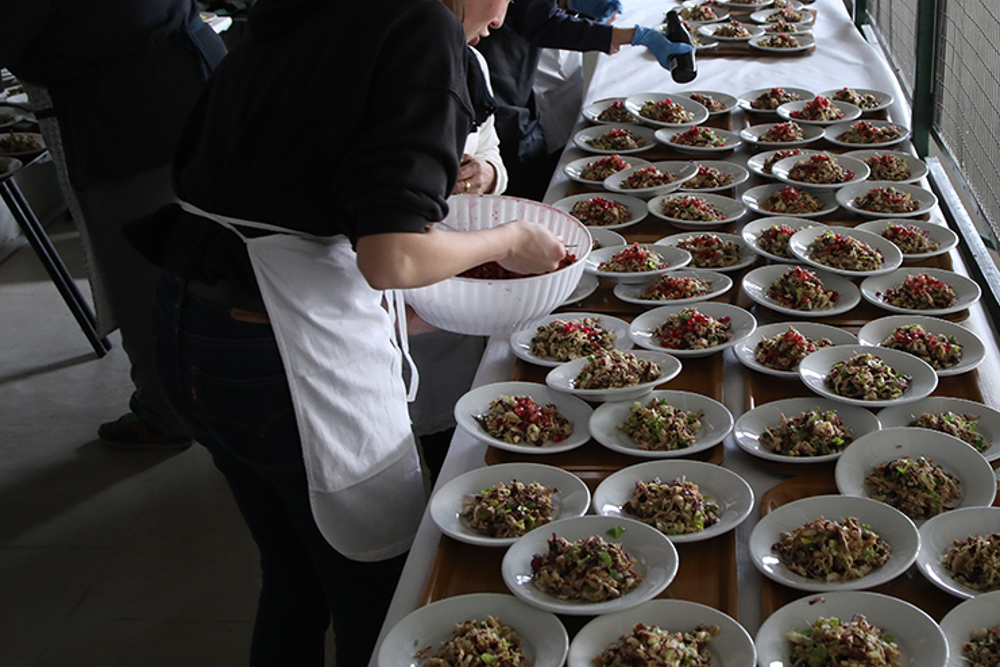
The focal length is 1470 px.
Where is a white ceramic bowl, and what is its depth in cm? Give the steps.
Position in the image: (879, 616)
Edge pixels: (756, 643), (948, 654)
Apparent size = √((948 - 756)² + (654 - 643)²) = 192 px
Actual size ≈ 22.5 cm
Depth = focal length · actual size / apparent size = 1470 · 22.5 / 192 = 172.3 cm
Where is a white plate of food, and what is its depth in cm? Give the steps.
Position in the image: (467, 644)
Edge pixels: (378, 666), (568, 643)
Apparent size = √((568 - 378)² + (666 - 643)²) = 191 px
Actual size ≈ 22.4 cm
Depth = focal length · actual size / apparent size = 1470 · 22.4 / 191 = 172.4 cm
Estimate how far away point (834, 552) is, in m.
1.827
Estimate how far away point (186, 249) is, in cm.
201.3
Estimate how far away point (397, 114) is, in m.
1.783
